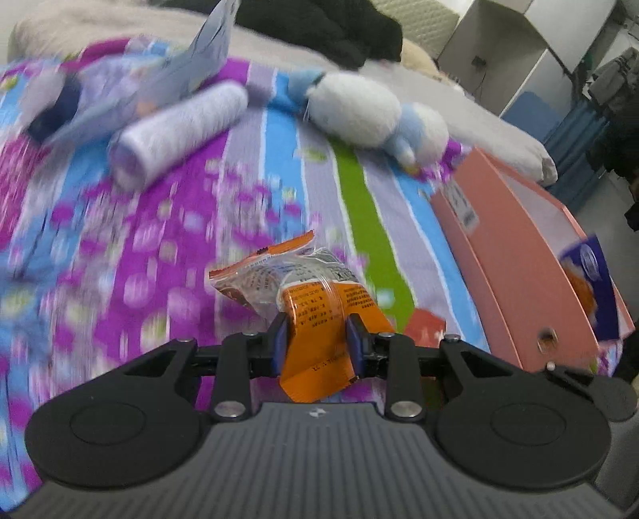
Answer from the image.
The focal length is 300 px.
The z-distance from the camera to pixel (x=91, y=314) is 14.6 cm.
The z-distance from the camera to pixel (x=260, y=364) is 9.3 cm.
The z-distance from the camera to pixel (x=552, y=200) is 44.8 cm.
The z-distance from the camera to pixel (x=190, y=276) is 19.7 cm.
